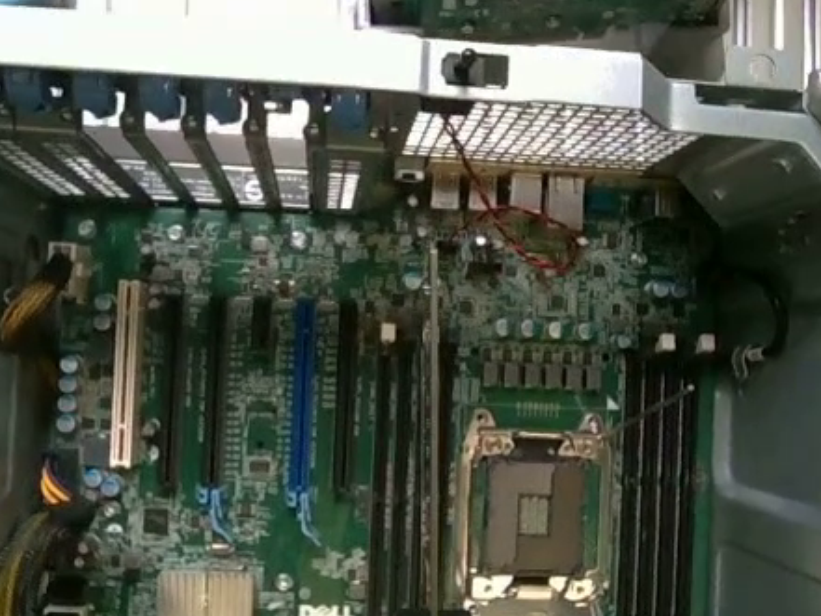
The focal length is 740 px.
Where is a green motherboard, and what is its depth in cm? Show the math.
Location: (246, 406)
Edges: (60, 455), (619, 447)
Apparent size = sqrt((619 - 60)^2 + (455 - 447)^2) = 559 px
Actual size: about 26.8 cm
Depth = focal length * actual size / apparent size = 740 * 26.8 / 559 = 35.5 cm
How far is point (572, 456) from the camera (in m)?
0.363
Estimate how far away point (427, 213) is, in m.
0.360
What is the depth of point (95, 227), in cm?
34.8
